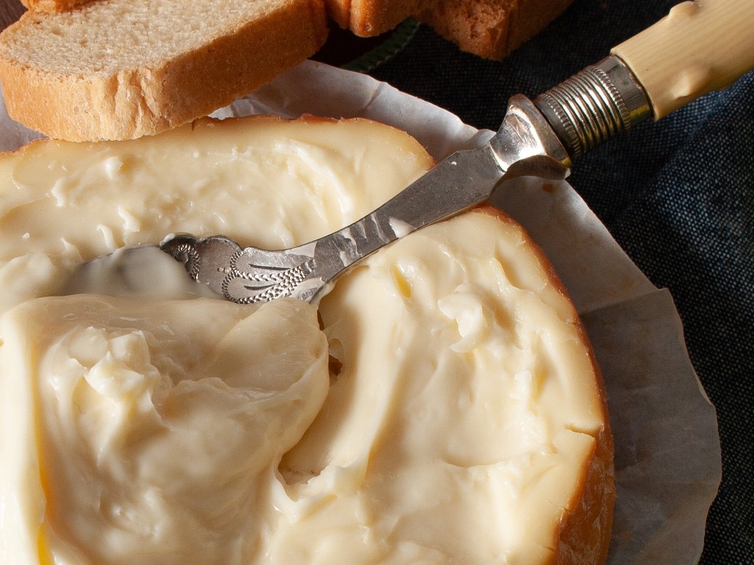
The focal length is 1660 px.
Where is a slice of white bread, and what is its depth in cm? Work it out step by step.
Pixel: (154, 54)
Edge pixels: (2, 90), (324, 13)
Size in pixels = √((324 - 2)² + (90 - 13)²) = 331 px
Physical size ≈ 4.9 cm
Depth = focal length × physical size / size in pixels = 1660 × 4.9 / 331 = 24.6 cm
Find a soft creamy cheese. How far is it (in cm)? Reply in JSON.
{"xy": [187, 472], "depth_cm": 21.7}
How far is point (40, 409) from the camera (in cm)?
21.4
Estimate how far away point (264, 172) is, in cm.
24.4
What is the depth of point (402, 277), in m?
0.234
